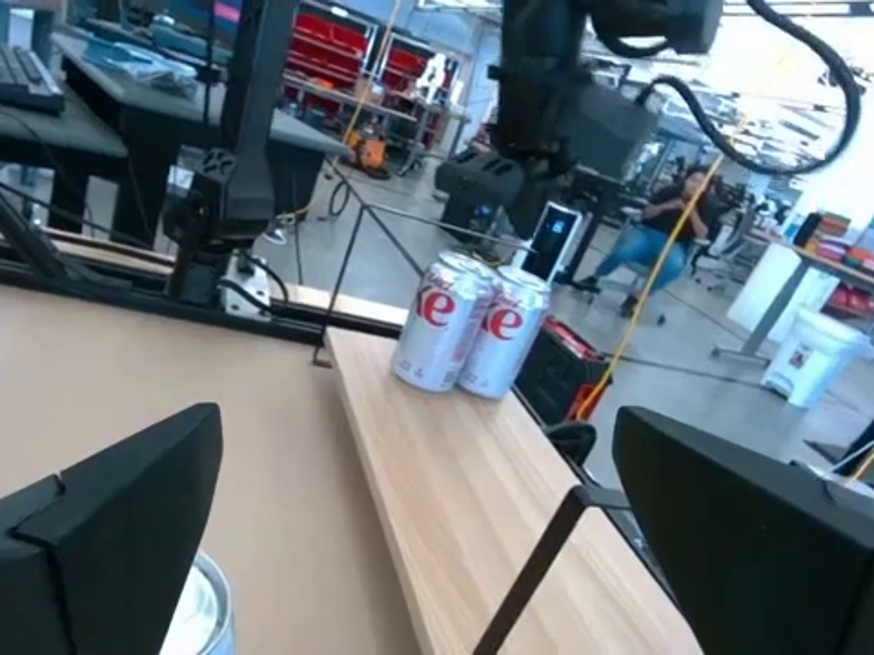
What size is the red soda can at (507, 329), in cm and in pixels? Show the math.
True size: about 12.5 cm
Edges: (484, 395), (528, 273)
Apparent size = sqrt((528 - 484)^2 + (395 - 273)^2) = 130 px
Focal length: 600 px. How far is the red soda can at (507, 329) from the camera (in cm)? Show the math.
Depth = focal length * true size / apparent size = 600 * 12.5 / 130 = 57.7 cm
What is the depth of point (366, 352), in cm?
59.9
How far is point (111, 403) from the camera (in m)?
0.47
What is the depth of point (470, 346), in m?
0.57
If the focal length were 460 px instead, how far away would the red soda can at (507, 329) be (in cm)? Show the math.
Depth = focal length * true size / apparent size = 460 * 12.5 / 130 = 44.2 cm
